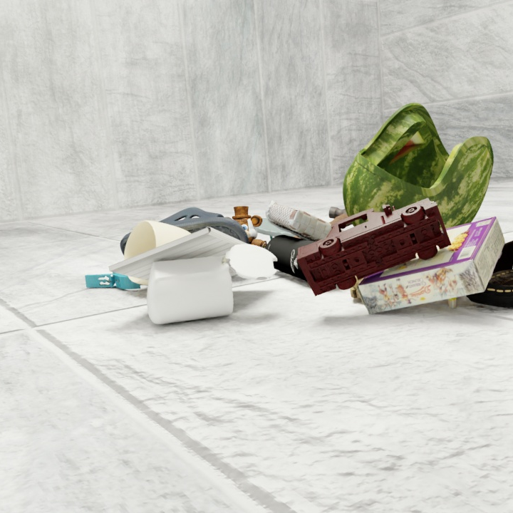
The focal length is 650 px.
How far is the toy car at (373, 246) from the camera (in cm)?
77.1
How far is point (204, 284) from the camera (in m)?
0.771
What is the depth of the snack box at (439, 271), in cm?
79.6
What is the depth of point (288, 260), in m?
0.978
